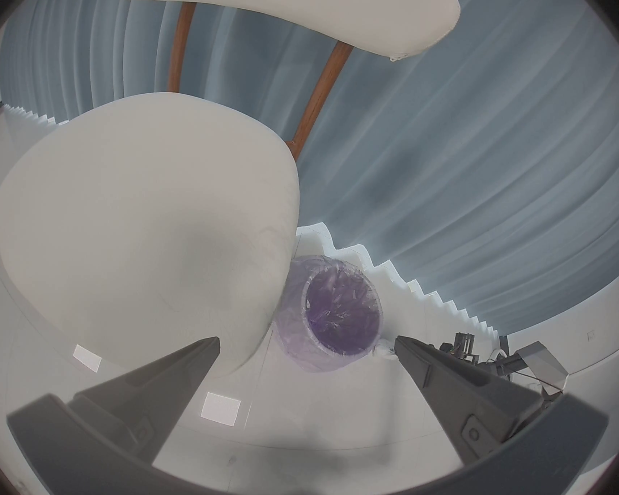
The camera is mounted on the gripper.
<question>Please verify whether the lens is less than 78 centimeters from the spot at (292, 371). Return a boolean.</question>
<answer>True</answer>
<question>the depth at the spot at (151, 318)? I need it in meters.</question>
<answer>~0.10 meters</answer>
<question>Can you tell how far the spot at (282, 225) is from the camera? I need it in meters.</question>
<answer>~0.18 meters</answer>
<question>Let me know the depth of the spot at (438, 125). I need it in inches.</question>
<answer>~14 inches</answer>
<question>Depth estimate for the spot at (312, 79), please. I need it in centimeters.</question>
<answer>~34 centimeters</answer>
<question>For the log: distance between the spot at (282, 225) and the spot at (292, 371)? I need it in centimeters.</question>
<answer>~51 centimeters</answer>
